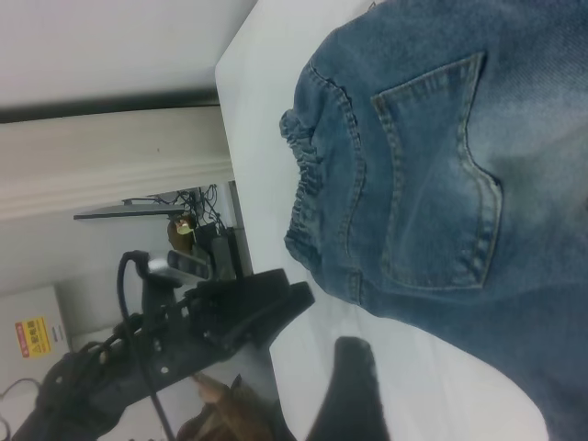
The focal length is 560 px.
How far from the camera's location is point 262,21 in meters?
0.646

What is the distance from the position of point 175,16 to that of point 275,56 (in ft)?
0.456

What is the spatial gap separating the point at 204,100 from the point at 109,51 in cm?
30.8

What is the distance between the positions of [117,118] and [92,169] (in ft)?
0.304

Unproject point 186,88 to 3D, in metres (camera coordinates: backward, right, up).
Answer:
(-0.949, -0.172, 0.232)

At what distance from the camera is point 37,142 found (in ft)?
2.808

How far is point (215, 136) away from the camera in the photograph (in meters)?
0.951

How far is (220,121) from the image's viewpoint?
3.149ft

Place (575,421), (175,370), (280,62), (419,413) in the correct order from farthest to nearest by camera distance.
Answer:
(280,62) → (175,370) → (575,421) → (419,413)

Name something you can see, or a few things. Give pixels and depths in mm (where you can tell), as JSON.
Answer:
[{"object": "pants", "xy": [459, 184]}, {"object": "waistband", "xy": [308, 175]}, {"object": "bench", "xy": [277, 74], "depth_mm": 637}]

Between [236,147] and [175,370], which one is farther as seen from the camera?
[236,147]

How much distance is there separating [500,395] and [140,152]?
700 mm

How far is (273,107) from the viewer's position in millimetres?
673

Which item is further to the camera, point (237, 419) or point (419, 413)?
point (237, 419)

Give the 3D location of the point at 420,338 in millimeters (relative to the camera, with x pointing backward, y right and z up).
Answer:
(-447, 105, -90)

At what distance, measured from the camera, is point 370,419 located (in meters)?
0.091

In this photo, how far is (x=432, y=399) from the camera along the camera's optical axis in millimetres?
448

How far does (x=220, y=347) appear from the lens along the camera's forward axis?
431 millimetres
